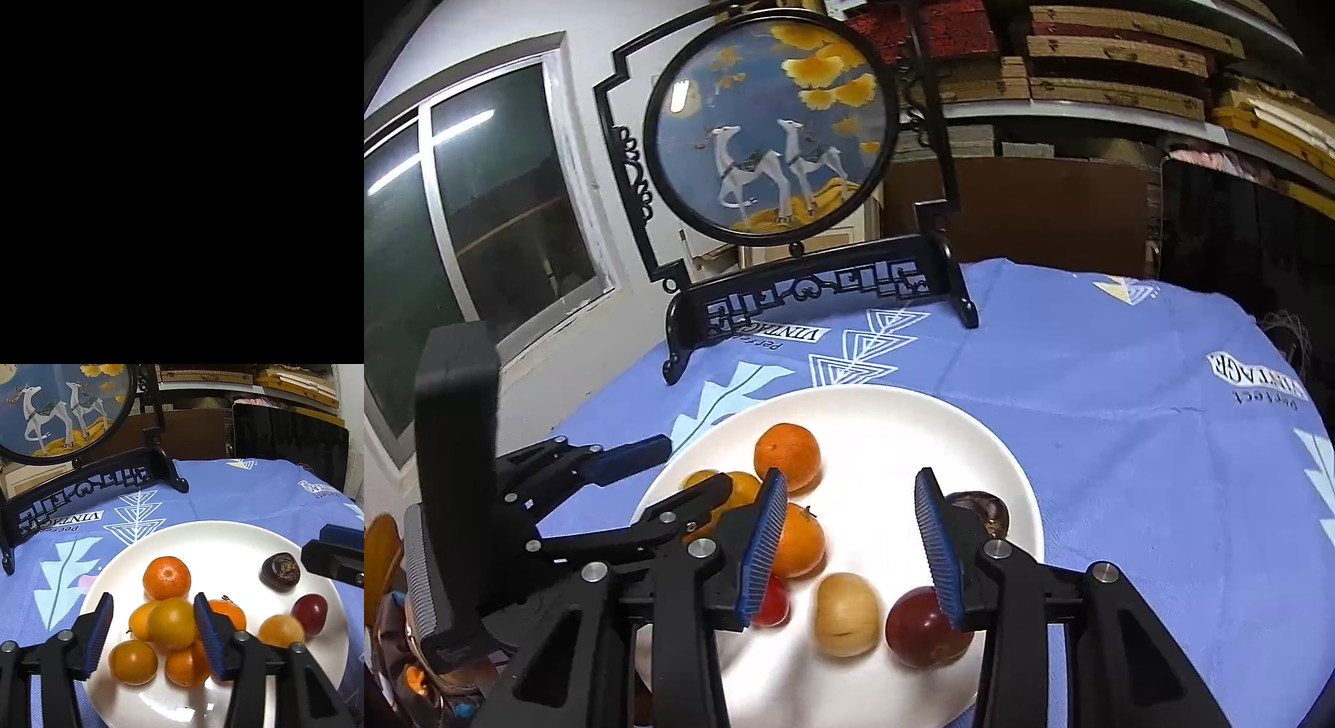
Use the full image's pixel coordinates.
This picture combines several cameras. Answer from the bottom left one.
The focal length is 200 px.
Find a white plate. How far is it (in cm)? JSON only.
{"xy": [219, 543], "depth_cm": 24.0}
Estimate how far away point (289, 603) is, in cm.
16.9
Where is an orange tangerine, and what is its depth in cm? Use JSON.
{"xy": [167, 578], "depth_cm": 17.4}
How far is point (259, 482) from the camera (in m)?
0.40
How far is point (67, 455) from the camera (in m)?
0.31
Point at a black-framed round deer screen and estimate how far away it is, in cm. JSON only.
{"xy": [54, 394], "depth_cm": 23.3}
